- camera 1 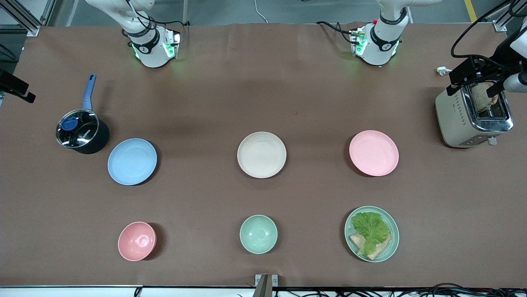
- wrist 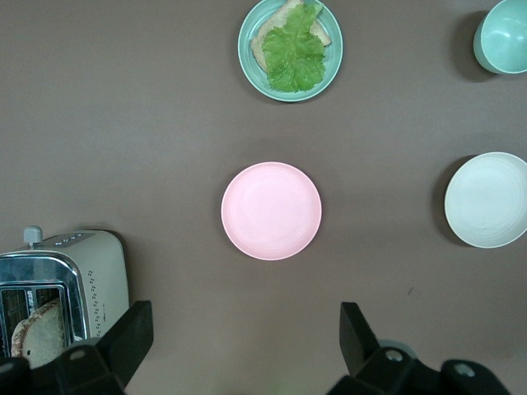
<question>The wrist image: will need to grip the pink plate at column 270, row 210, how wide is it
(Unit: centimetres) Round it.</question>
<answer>20 cm</answer>
